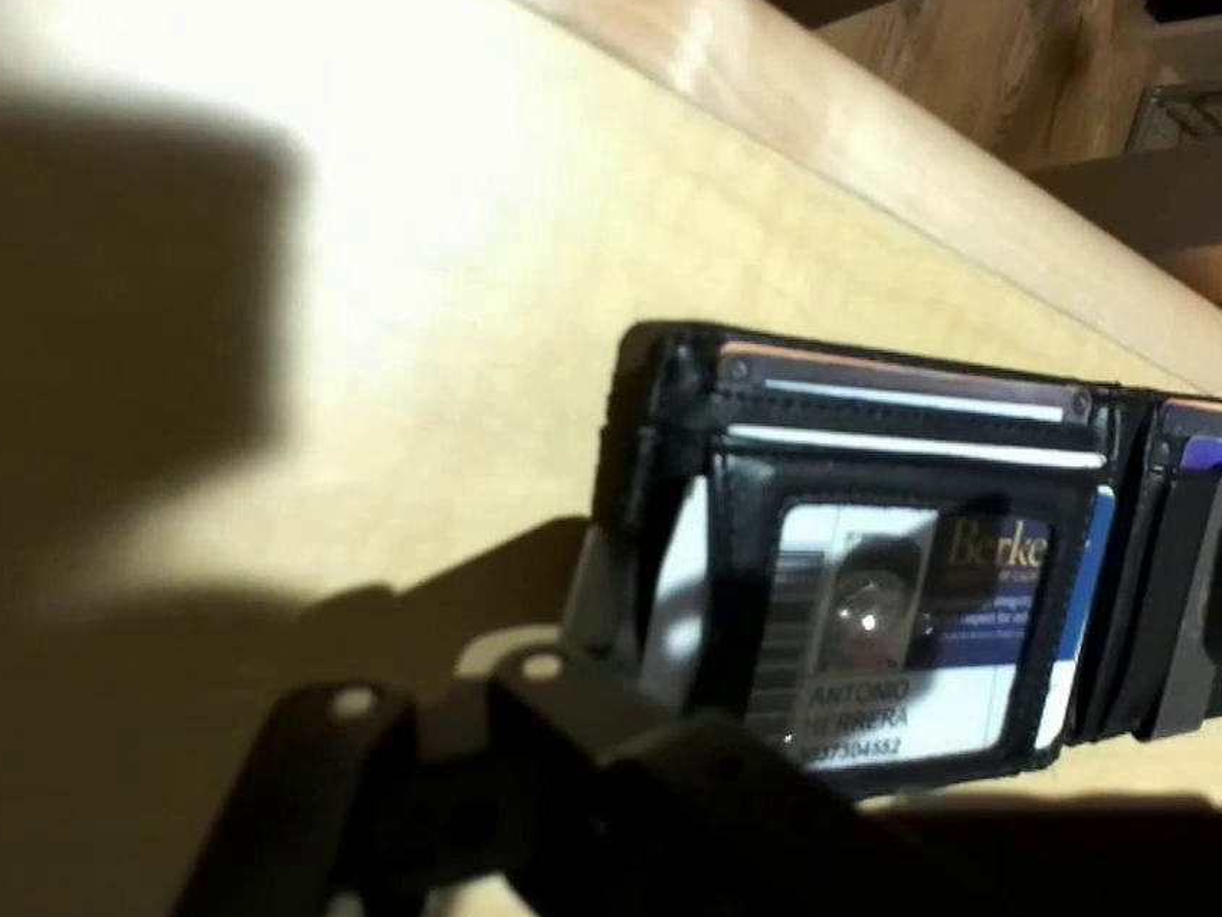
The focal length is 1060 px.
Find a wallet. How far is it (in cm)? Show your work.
Position in the image: (975, 487)
Opposite edges: (929, 787), (991, 369)
Apparent span = sqrt((991 - 929)**2 + (787 - 369)**2) = 423 px
Real span ~ 7.5 cm
Distance = focal length * real span / apparent span = 1060 * 7.5 / 423 = 18.8 cm
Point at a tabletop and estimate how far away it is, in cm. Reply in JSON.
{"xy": [485, 252], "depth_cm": 14.7}
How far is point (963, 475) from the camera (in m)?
0.176
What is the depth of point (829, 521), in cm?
16.2
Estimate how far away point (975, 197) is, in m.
0.199
